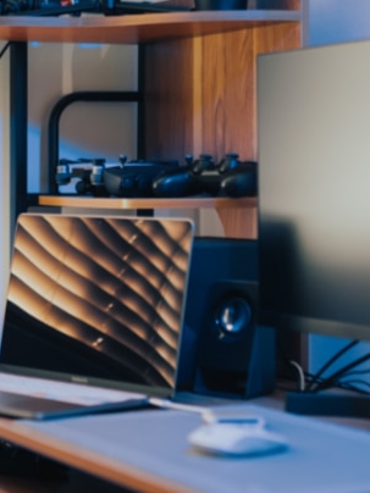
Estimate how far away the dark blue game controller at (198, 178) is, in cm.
226.4
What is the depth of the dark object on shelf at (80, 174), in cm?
244.1
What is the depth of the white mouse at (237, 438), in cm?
148.7
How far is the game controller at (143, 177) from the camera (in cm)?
230.5
